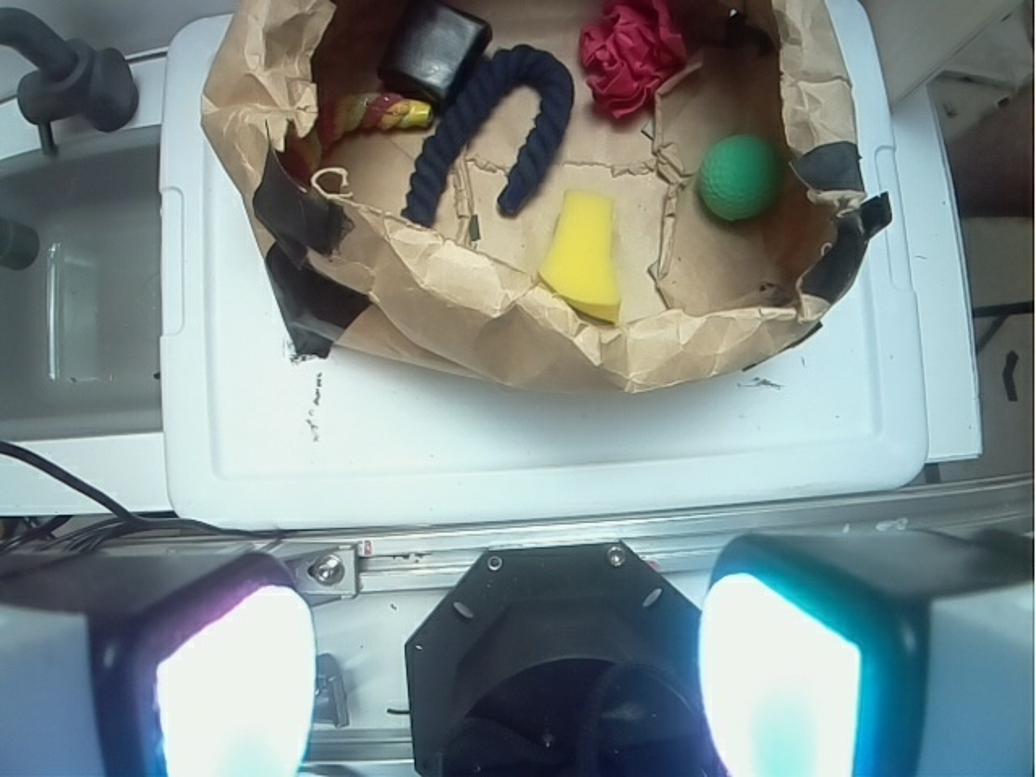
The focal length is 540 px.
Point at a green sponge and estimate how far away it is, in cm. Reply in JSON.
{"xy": [738, 178], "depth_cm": 25.2}
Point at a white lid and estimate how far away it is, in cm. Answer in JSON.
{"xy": [486, 439], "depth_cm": 27.8}
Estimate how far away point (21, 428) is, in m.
0.28
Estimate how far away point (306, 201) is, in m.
0.18
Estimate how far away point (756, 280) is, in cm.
27.9
